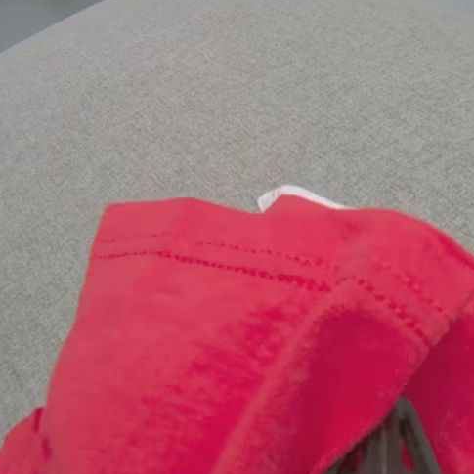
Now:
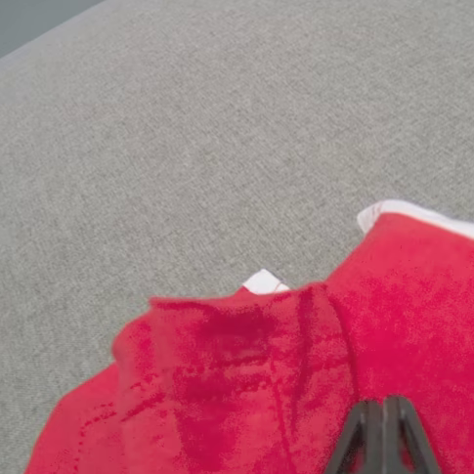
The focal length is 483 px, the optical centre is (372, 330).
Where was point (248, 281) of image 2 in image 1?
hidden
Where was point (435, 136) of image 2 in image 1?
[313, 143]
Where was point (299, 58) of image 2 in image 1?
[199, 81]
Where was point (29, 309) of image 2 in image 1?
out of view
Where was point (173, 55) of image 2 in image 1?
[84, 83]
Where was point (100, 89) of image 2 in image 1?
[14, 117]
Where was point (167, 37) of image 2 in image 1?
[80, 67]
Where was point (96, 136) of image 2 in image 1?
[7, 160]
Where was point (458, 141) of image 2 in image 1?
[333, 146]
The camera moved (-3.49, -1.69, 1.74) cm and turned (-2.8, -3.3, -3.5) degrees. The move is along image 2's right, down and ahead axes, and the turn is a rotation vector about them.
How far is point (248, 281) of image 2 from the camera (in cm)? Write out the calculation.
In image 1: hidden, so can't triangulate
Depth ≈ 17.0 cm
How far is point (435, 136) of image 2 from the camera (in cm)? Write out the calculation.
In image 1: (313, 143)
Lens distortion: small
With the camera's turn undone = (313, 143) rotated by (2.8, 3.3, 3.5) degrees = (353, 114)
Disparity in x = 353 − 435 = -82 px
Pixels from centre = 353 − 372 = -19 px
Depth = (focal length × move right − pixels from centre × move ahead) ÷ disparity = (483 × (-3.49) − (-19) × 1.74) ÷ (-82) = (-1685.67 − (-33.06)) ÷ (-82) = -1652.61 ÷ (-82) = 20.2 cm
